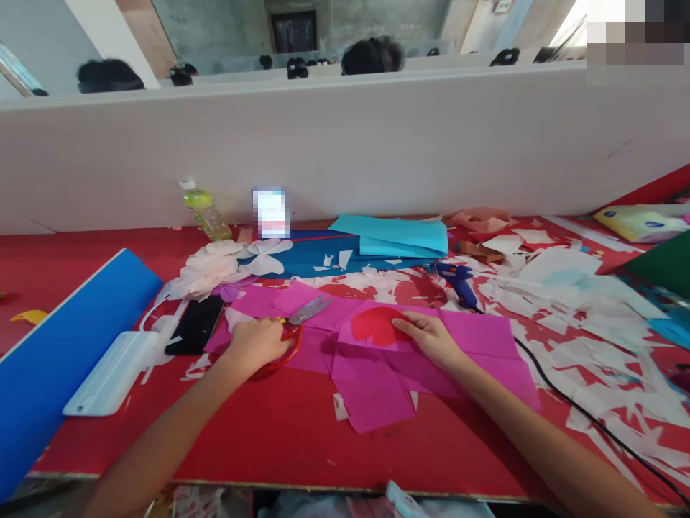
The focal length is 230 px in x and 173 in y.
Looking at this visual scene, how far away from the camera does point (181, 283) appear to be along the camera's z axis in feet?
1.39

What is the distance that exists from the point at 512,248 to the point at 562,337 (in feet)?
0.83

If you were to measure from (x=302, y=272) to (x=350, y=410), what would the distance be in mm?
319

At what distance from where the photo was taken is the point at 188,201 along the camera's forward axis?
47.9 cm

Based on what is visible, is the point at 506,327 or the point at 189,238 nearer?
the point at 506,327

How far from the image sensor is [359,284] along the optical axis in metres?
0.49

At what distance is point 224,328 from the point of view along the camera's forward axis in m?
0.38

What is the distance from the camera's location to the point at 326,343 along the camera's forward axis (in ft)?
1.25

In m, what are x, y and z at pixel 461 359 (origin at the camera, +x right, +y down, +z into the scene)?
(0.149, 0.174, 0.318)

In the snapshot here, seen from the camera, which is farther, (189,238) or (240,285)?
(189,238)

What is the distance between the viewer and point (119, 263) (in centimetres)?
34.4

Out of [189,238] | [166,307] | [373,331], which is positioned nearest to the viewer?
[373,331]

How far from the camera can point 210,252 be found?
508mm

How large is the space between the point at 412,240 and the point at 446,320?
244 millimetres

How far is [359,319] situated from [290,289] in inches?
7.34

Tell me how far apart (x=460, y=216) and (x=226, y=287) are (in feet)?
2.11

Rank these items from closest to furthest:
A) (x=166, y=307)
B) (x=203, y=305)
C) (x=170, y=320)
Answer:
(x=170, y=320)
(x=166, y=307)
(x=203, y=305)

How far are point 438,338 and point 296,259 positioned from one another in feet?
1.12

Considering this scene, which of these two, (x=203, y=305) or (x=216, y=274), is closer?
(x=216, y=274)

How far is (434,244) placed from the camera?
1.848 ft

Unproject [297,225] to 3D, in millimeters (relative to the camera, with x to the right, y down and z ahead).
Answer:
(-133, -122, 612)

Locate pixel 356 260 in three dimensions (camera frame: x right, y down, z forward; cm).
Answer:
(2.4, 0.6, 53.8)

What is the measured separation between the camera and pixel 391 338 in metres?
0.35
